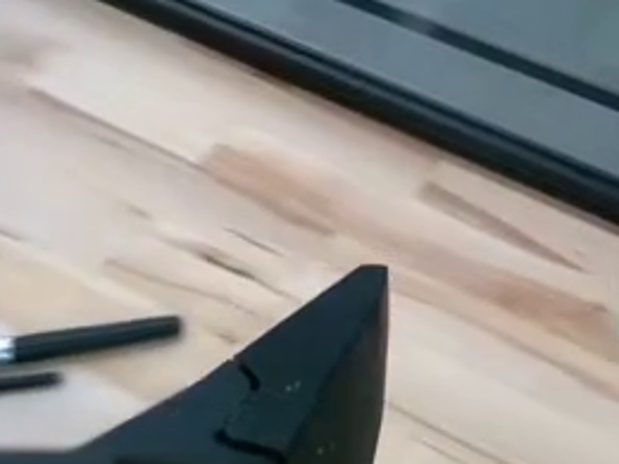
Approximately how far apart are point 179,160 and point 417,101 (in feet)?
0.491

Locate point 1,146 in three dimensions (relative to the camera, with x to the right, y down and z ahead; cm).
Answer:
(-16.6, -4.8, 45.3)

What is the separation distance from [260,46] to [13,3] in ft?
0.563

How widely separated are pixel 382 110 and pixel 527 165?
9.8cm

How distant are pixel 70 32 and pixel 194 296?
0.235 meters

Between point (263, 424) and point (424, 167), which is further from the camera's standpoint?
point (424, 167)

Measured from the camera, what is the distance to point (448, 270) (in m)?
0.412

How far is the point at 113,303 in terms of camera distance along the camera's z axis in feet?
1.273

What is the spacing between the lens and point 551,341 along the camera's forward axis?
38.5 cm

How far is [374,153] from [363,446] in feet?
1.271

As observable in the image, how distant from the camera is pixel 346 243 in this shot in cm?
42.2

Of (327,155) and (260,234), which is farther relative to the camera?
(327,155)

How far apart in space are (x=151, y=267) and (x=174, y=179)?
6.3 cm

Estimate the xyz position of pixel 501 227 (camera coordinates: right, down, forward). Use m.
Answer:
(0.111, -0.003, 0.437)

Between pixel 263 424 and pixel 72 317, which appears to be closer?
pixel 263 424

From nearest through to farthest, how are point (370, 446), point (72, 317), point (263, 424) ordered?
point (263, 424)
point (370, 446)
point (72, 317)

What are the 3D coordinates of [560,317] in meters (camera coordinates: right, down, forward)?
(0.132, 0.045, 0.395)

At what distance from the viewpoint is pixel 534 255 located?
422 millimetres

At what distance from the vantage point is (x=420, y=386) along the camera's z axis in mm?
365

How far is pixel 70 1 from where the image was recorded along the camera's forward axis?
1.815 ft

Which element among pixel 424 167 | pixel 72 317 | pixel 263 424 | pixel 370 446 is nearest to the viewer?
pixel 263 424

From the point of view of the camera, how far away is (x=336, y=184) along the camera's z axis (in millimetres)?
450

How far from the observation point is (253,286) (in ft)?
1.308
